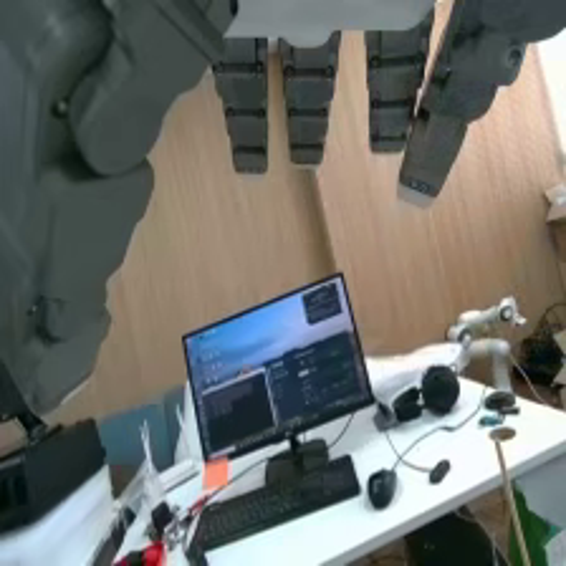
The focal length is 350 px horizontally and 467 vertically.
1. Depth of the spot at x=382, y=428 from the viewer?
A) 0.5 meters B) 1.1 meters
B
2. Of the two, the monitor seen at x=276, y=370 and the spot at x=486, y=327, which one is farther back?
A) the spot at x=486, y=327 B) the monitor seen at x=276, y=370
A
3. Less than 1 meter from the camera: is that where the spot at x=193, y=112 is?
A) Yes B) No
B
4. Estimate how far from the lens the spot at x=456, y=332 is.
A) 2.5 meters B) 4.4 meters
A
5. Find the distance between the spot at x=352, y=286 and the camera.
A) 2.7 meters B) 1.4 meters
A
